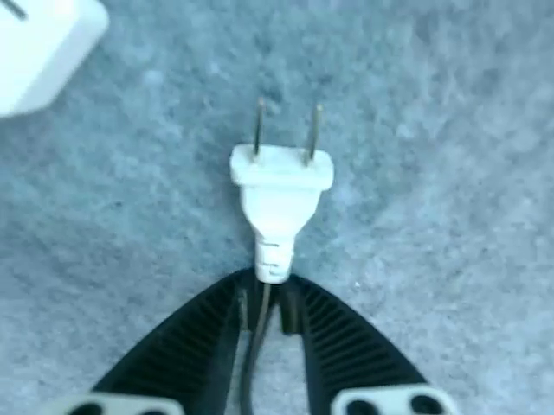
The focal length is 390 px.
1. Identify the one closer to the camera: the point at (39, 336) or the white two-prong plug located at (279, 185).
white two-prong plug located at (279, 185)
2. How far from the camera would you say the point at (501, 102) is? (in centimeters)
9.5
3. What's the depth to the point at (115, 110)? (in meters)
0.098
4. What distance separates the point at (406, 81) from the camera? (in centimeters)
9.4
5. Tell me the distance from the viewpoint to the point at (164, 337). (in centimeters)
9.4
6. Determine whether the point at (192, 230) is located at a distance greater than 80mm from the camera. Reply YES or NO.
YES.
